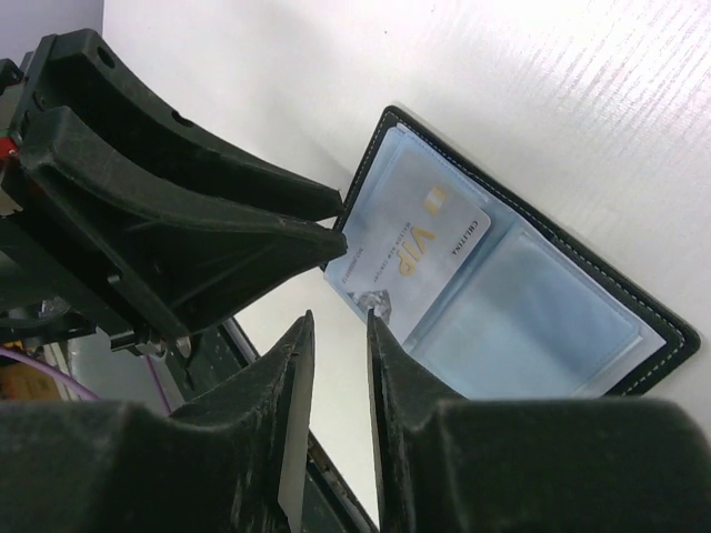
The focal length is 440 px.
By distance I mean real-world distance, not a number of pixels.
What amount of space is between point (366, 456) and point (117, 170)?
0.701 feet

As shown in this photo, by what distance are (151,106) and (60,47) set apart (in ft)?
0.103

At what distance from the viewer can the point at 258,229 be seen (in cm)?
16.6

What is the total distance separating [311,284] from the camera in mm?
280

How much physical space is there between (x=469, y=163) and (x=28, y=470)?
180mm

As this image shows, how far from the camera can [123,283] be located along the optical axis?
0.152 m

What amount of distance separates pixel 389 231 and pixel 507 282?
63 mm

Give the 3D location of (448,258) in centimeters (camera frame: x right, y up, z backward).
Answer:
(3.9, 0.5, -19.1)

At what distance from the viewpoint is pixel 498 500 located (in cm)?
3.0

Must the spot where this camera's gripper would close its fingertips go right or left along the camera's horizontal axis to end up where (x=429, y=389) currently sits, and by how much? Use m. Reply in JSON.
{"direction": "right", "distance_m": 0.020}

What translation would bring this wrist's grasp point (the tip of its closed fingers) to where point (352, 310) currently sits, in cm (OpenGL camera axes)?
(0.3, -0.3, -9.2)

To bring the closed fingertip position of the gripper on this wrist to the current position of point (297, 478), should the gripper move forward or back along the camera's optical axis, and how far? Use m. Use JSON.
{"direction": "back", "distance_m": 0.042}

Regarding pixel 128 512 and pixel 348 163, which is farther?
pixel 348 163

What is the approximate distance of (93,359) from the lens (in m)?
0.733

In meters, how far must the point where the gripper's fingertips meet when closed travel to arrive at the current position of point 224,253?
0.059

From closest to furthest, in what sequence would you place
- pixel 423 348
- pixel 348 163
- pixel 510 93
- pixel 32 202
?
1. pixel 32 202
2. pixel 510 93
3. pixel 423 348
4. pixel 348 163

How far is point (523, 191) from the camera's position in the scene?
17.3 centimetres

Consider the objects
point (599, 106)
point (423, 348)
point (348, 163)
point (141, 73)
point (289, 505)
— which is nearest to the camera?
point (289, 505)

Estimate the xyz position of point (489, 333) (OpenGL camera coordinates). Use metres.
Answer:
(0.057, -0.028, -0.189)

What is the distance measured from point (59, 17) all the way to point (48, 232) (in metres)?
0.516

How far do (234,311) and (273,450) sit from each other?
11.8cm

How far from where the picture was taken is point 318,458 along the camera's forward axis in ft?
1.002

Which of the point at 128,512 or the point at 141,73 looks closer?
the point at 128,512

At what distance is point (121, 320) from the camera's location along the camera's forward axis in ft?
0.542

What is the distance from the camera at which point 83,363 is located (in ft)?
2.612

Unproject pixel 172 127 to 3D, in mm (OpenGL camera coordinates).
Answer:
(-72, 55, -167)

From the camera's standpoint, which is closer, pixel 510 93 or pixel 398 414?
pixel 398 414
